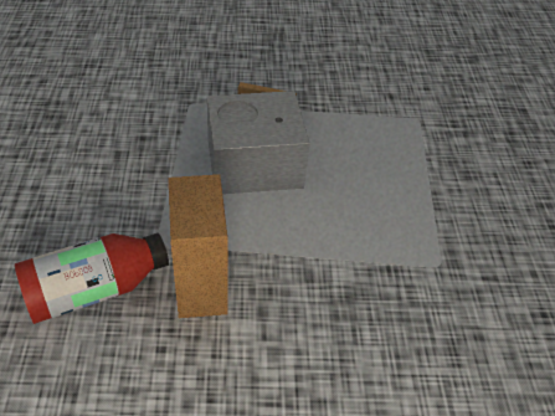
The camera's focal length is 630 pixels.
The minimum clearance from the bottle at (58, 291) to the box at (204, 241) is 0.5 cm.
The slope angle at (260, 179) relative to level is 90 deg.
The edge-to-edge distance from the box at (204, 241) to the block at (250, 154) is 7.6 cm.
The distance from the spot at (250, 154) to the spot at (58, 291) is 21.6 cm.
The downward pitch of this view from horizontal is 46 deg.
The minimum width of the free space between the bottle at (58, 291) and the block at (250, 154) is 9.2 cm.
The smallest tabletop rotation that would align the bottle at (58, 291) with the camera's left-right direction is 27 deg.
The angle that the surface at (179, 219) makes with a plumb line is 90 deg.
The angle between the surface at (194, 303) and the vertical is 0 deg.
